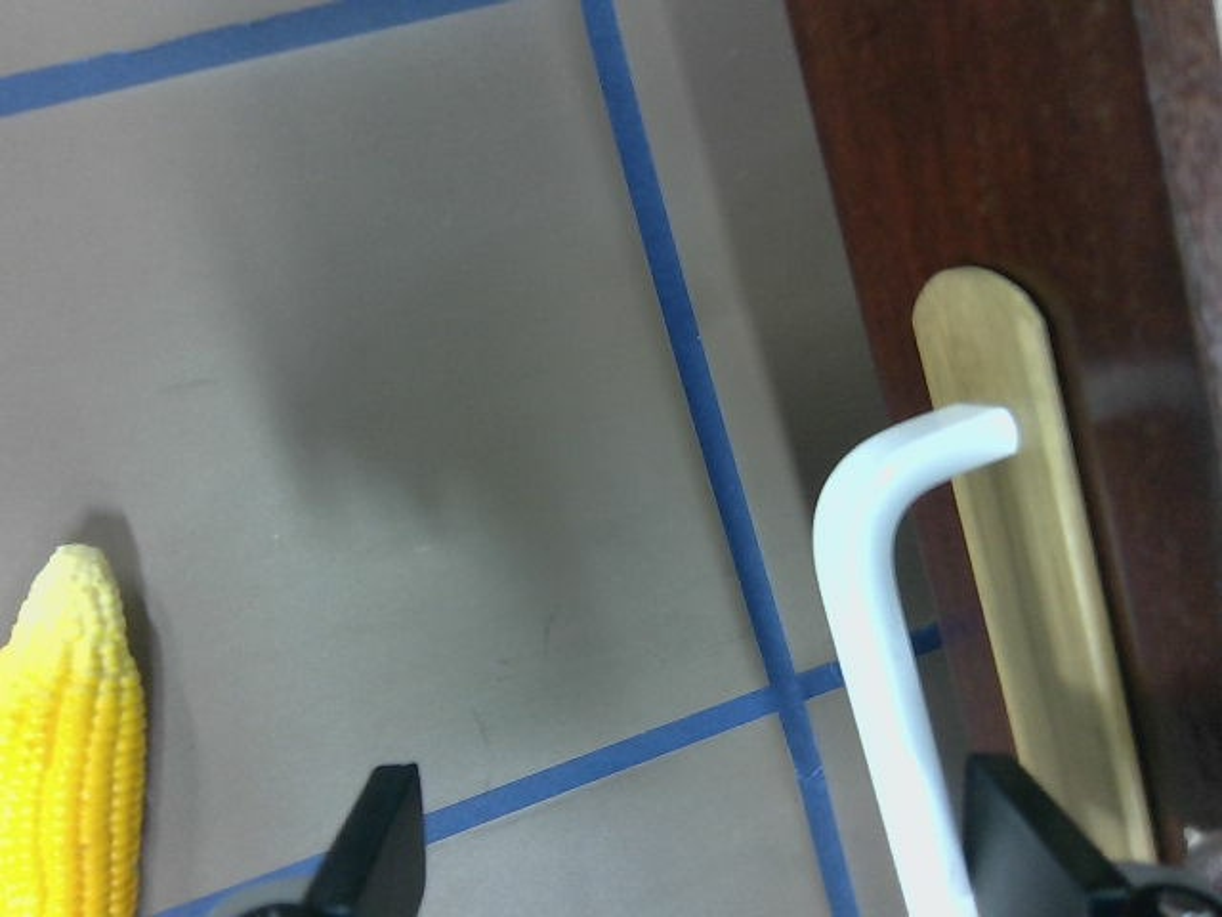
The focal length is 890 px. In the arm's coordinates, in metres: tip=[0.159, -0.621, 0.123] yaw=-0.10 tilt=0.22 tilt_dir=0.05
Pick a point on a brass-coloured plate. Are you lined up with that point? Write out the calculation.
Brass-coloured plate: at (982, 335)
Where the gripper would land: (570, 609)
Error right in the image ~ 0.047 m
Error up in the image ~ 0.078 m
Image right, in the arm's axes = (cos(yaw), sin(yaw)) = (cos(-0.10), sin(-0.10)) = (0.995, -0.100)
Image up, in the arm's axes = (-sin(yaw), cos(yaw)) = (0.100, 0.995)
Move = error right * image right + error up * image up = 0.047 * (0.995, -0.100) + 0.078 * (0.100, 0.995) = (0.055, 0.073) m
New position = tip + move = (0.159, -0.621) + (0.055, 0.073) = (0.214, -0.548) m
Distance to move = sqrt(0.055**2 + 0.073**2) = 0.091 m
Lined up (within 0.02 m)? 0.091 >= 0.02, so no
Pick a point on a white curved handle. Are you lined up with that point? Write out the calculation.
White curved handle: at (913, 457)
Where the gripper would land: (570, 609)
Error right in the image ~ 0.034 m
Error up in the image ~ 0.059 m
Image right, in the arm's axes = (cos(yaw), sin(yaw)) = (cos(-0.10), sin(-0.10)) = (0.995, -0.100)
Image up, in the arm's axes = (-sin(yaw), cos(yaw)) = (0.100, 0.995)
Move = error right * image right + error up * image up = 0.034 * (0.995, -0.100) + 0.059 * (0.100, 0.995) = (0.040, 0.055) m
New position = tip + move = (0.159, -0.621) + (0.040, 0.055) = (0.199, -0.566) m
Distance to move = sqrt(0.040**2 + 0.055**2) = 0.068 m
Lined up (within 0.02 m)? 0.068 >= 0.02, so no
